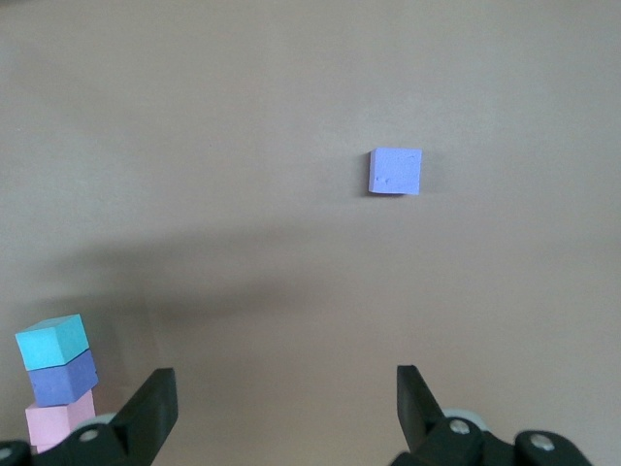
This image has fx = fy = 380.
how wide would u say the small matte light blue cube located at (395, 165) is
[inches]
Roughly 2.6 inches.
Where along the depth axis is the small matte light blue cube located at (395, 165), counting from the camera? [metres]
Roughly 0.494 metres.
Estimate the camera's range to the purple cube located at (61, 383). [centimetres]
Roughly 53.8 centimetres.
